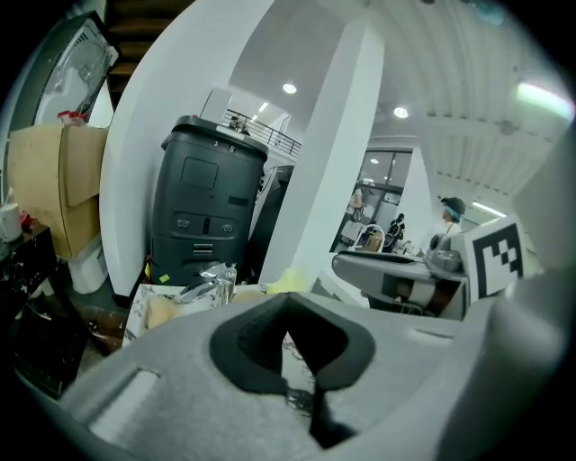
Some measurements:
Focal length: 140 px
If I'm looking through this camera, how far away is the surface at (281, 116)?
488.5cm

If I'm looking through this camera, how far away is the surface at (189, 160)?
49.7cm

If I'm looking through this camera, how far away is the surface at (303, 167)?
59.7cm

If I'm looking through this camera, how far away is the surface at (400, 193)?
442.8cm

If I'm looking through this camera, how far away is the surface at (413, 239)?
339.9cm

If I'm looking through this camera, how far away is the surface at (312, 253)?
60.4cm

